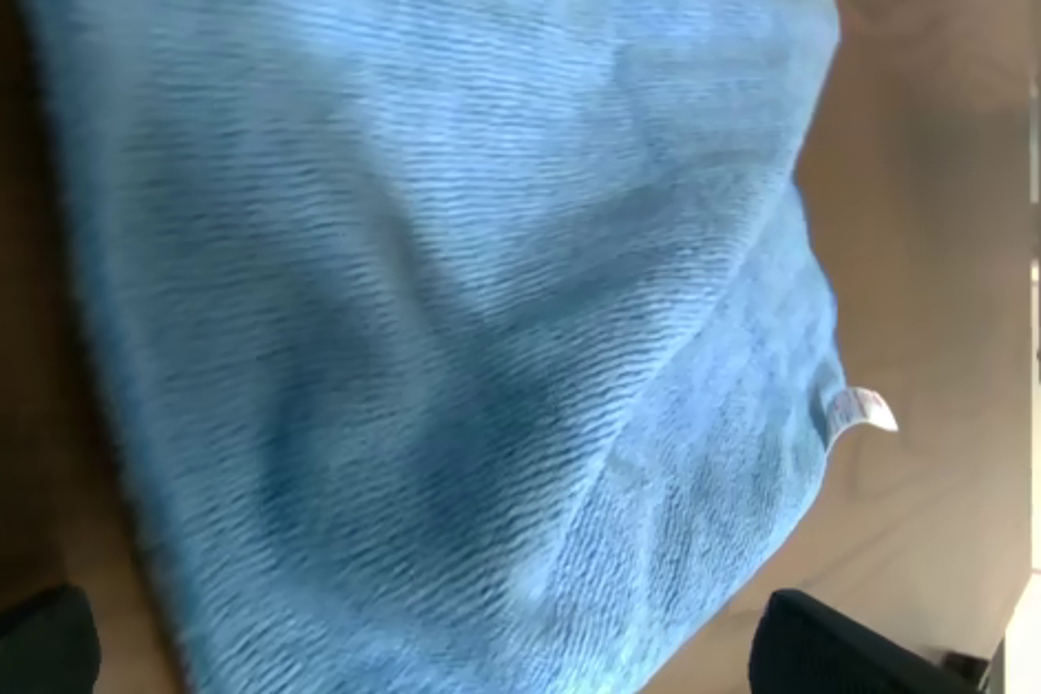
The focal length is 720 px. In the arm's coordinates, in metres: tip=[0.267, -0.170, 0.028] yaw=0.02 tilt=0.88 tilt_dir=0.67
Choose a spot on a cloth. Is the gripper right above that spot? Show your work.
Cloth: pixel (460, 306)
Spot straight below the gripper: (267, 575)
Gap right in the picture: about 0.046 m
Gap up in the picture: about 0.050 m
Picture right, in the arm's axes = (cos(yaw), sin(yaw)) = (cos(0.02), sin(0.02)) = (1.000, 0.020)
Picture up, in the arm's axes = (-sin(yaw), cos(yaw)) = (-0.020, 1.000)
Move = gap right * picture right + gap up * picture up = 0.046 * (1.000, 0.020) + 0.050 * (-0.020, 1.000) = (0.045, 0.051) m
New position = tip + move = (0.267, -0.170) + (0.045, 0.051) = (0.312, -0.119) m
Length of the move = sqrt(0.045^2 + 0.051^2) = 0.068 m
Lined up (within 0.02 m)? 0.068 >= 0.02, so no
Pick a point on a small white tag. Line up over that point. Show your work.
Small white tag: pixel (858, 407)
Spot straight below the gripper: (267, 575)
Gap right in the picture: about 0.297 m
Gap up in the picture: about 0.026 m
Picture right, in the arm's axes = (cos(yaw), sin(yaw)) = (cos(0.02), sin(0.02)) = (1.000, 0.020)
Picture up, in the arm's axes = (-sin(yaw), cos(yaw)) = (-0.020, 1.000)
Move = gap right * picture right + gap up * picture up = 0.297 * (1.000, 0.020) + 0.026 * (-0.020, 1.000) = (0.296, 0.032) m
New position = tip + move = (0.267, -0.170) + (0.296, 0.032) = (0.563, -0.138) m
Length of the move = sqrt(0.296^2 + 0.032^2) = 0.298 m
Lined up before the move (within 0.02 m)? 0.298 >= 0.02, so no
